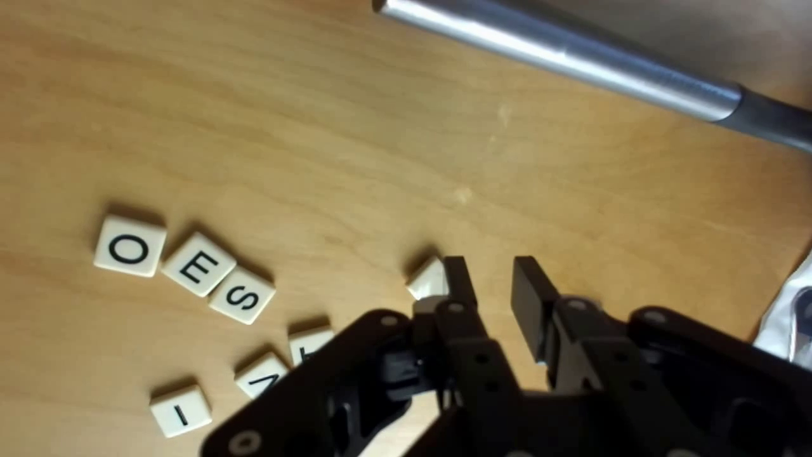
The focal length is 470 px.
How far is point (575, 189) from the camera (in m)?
0.215
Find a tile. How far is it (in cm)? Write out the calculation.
Location: (130, 238)
Endpoints: (123, 272), (136, 220)
Apparent span = √((136 − 123)² + (272 − 220)²) = 54 px
Actual span ≈ 1.9 cm
Depth = focal length × actual span ÷ apparent span = 470 × 1.9 ÷ 54 = 16.5 cm
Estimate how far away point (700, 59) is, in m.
0.208
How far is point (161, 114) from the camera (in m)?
0.149
